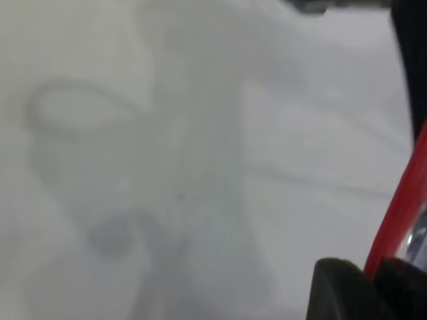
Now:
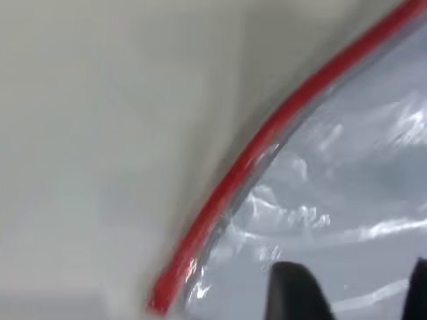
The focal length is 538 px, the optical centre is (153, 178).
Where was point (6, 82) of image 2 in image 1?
out of view
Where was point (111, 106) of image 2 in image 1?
out of view
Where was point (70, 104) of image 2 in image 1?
out of view
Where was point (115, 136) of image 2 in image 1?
out of view
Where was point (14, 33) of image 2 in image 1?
out of view
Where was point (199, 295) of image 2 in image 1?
out of view
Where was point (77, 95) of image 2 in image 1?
out of view
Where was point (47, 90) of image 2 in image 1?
out of view
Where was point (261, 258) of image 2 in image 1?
out of view
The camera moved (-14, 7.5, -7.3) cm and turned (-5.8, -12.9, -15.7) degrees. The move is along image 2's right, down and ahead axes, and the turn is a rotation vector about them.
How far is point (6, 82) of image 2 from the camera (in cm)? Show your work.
Same point in image 1: out of view, so can't triangulate
Depth by eye ~ 28.1 cm
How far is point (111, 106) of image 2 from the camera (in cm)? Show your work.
Same point in image 1: out of view, so can't triangulate
Depth by eye ~ 28.9 cm
